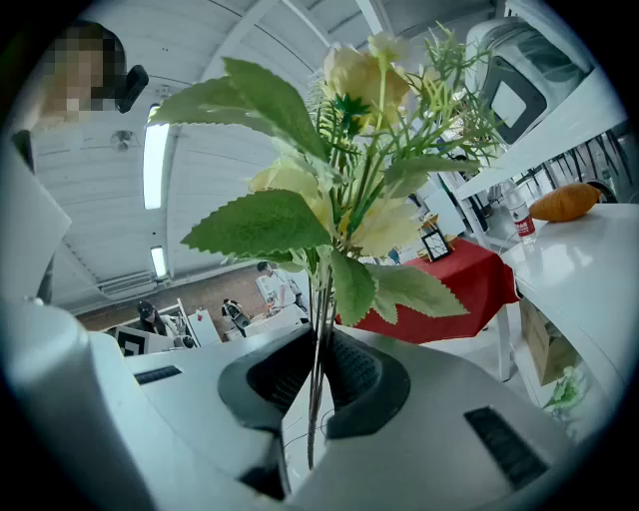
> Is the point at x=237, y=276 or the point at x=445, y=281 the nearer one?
The point at x=445, y=281.
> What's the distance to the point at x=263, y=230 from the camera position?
72 mm.
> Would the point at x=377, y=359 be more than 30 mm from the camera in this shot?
Yes.
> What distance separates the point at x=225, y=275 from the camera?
4237 mm.
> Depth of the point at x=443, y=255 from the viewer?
685 mm.
